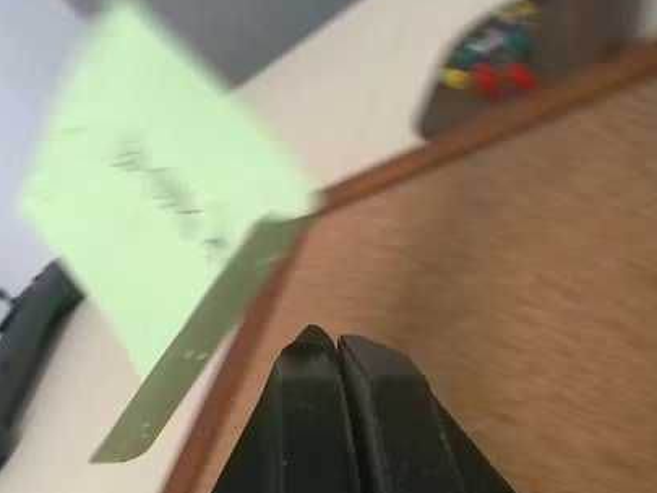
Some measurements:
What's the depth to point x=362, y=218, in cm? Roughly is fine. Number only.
27
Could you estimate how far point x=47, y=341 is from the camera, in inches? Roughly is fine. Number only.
20
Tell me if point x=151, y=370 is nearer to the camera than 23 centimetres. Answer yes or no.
yes
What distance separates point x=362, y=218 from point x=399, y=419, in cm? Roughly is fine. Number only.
20
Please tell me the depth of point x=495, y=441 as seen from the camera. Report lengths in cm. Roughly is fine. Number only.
15
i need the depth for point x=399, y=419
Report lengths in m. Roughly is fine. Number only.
0.07
